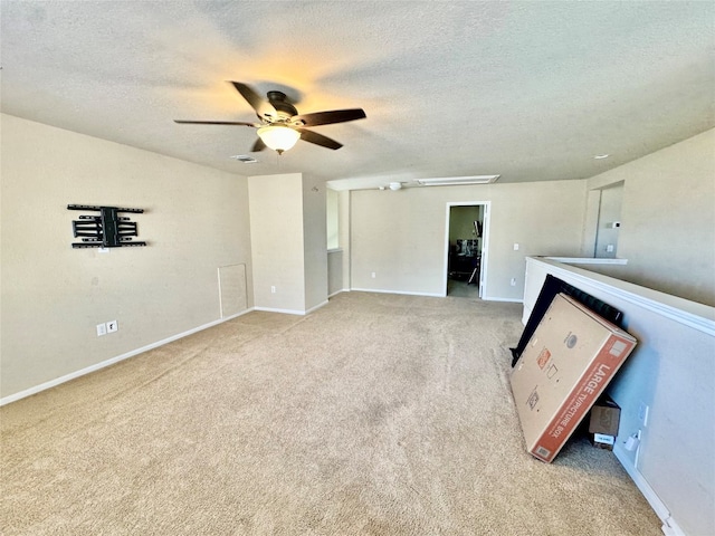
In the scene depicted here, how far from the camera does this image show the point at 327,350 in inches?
129

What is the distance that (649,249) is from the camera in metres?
3.23

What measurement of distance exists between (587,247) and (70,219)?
7.15m

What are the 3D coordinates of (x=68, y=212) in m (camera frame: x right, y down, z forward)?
(-2.66, -0.51, 2.59)

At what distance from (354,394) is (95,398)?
2160mm

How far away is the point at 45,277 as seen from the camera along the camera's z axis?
2469mm

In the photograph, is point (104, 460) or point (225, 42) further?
point (104, 460)

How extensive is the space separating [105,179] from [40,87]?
46.8 inches

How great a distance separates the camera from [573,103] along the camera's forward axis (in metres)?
2.02

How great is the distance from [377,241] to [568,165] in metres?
3.52

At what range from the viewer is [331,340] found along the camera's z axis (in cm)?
358

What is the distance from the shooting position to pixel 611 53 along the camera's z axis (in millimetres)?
1462

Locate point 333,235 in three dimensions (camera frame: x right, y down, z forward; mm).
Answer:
(-588, -807, 6867)

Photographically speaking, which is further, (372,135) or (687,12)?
(372,135)

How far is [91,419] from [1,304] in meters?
1.22

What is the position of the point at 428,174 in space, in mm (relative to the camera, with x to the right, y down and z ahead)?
(1139, -1498, 4504)

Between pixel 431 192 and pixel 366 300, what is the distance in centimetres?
256

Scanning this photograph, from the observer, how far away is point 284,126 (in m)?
1.91

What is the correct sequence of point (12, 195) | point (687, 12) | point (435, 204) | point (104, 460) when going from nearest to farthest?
point (687, 12) → point (104, 460) → point (12, 195) → point (435, 204)

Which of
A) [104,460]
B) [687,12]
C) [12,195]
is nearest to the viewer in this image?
[687,12]

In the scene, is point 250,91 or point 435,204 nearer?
point 250,91

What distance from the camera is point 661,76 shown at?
5.54 ft

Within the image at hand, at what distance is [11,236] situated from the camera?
227 centimetres
